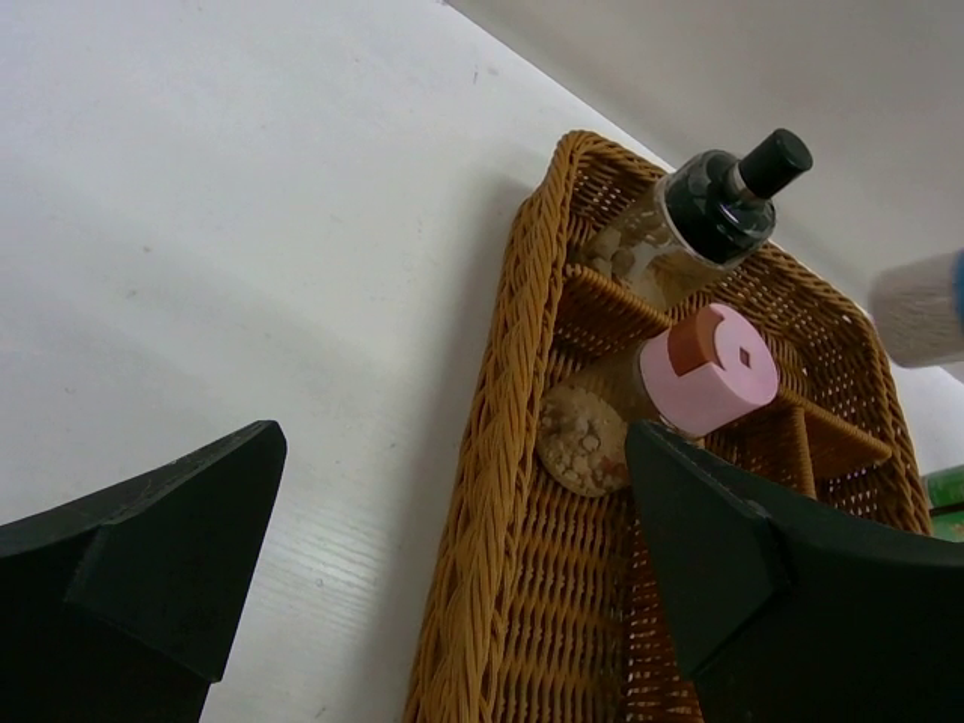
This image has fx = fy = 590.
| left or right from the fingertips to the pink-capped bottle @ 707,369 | Right. |
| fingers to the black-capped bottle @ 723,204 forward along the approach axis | 6.5 inches. |
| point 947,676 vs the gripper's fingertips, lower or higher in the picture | Lower. |
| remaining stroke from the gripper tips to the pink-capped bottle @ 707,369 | 2.4 inches. |
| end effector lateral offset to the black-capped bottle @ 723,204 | Right 5.1 inches. |
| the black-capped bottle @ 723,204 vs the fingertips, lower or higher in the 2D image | Higher. |
